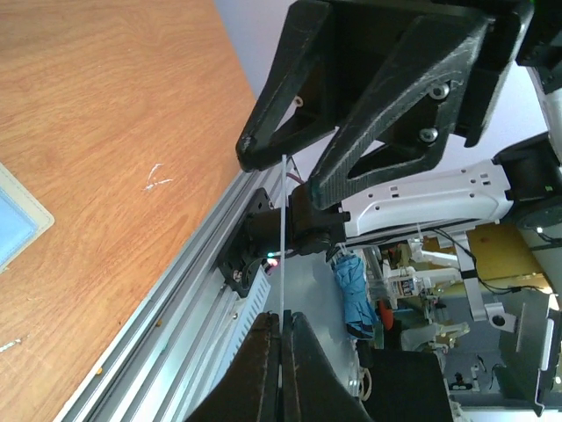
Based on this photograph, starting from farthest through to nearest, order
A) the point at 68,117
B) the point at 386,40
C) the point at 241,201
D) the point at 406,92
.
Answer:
the point at 241,201 → the point at 68,117 → the point at 386,40 → the point at 406,92

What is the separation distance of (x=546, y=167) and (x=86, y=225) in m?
0.471

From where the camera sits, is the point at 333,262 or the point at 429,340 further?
the point at 429,340

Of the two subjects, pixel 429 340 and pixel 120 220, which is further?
pixel 429 340

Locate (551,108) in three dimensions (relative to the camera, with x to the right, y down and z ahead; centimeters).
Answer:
(22.1, -8.1, 27.6)

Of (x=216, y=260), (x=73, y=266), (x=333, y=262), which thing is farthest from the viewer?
(x=333, y=262)

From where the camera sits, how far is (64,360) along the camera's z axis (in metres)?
0.237

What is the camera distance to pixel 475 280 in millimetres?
751

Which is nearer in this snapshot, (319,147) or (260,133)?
(260,133)

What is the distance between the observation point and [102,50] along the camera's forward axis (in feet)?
1.098

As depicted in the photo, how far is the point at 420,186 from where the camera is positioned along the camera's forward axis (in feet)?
1.357

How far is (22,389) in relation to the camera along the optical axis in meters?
0.211

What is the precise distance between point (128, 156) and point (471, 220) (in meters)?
0.654

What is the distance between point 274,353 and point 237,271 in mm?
382

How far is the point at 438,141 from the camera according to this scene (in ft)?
0.492

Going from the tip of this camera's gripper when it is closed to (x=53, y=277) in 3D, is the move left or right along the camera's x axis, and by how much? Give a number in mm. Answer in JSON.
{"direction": "left", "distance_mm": 161}

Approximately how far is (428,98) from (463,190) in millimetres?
304

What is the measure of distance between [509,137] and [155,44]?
62.0 centimetres

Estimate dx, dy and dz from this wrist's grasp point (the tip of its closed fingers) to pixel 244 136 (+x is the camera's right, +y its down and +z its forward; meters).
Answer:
(-0.014, -0.062, 0.039)

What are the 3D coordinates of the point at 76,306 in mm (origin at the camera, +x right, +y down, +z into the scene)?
(-150, 73, 254)

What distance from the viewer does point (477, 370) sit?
3.112 metres

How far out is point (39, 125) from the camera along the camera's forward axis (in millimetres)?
259

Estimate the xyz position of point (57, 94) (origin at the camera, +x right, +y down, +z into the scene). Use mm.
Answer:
(-181, -93, 279)

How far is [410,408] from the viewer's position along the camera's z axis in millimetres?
1264

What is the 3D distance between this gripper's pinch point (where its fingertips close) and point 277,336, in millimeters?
18

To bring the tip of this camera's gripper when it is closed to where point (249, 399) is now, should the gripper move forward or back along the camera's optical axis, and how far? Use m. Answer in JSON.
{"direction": "back", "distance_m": 0.041}

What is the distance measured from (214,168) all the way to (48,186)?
240 millimetres
